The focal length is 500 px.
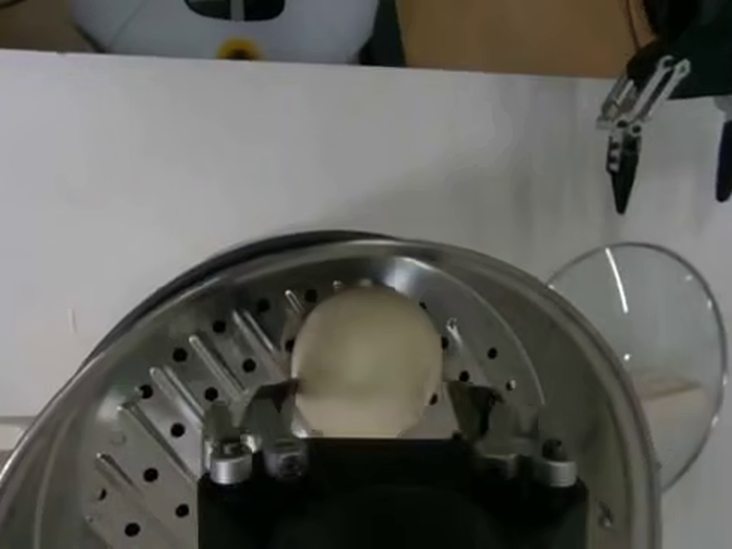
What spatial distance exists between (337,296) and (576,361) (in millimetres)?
125

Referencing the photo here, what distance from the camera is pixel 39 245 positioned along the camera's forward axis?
1.106 ft

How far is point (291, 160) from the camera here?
39.1 cm

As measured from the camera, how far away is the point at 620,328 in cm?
51.3

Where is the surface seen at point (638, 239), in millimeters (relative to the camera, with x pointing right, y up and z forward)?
(280, 36, 514)

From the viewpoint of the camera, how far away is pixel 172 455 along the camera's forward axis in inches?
9.21

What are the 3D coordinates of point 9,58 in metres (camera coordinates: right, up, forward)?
(-0.240, 0.145, 0.325)

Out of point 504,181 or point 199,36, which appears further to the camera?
point 199,36

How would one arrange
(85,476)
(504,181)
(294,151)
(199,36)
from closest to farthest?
(85,476) → (294,151) → (504,181) → (199,36)

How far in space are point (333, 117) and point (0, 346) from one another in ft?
0.97

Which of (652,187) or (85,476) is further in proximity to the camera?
(652,187)

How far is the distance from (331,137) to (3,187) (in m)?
0.24

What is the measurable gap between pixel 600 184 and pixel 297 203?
0.30 metres

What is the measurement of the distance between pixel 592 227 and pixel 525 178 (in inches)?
3.61

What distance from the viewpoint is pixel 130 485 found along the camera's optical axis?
0.751ft

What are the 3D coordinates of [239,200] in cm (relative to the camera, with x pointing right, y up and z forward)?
(-9.8, 5.7, 38.0)

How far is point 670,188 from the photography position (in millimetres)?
522

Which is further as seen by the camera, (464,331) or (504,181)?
(504,181)

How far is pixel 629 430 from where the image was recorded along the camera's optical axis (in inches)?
9.55

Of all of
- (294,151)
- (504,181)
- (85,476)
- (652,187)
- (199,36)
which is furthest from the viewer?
(199,36)

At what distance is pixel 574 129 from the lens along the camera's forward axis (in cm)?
47.8

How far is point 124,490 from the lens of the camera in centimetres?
22.8

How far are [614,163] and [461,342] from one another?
0.23 meters
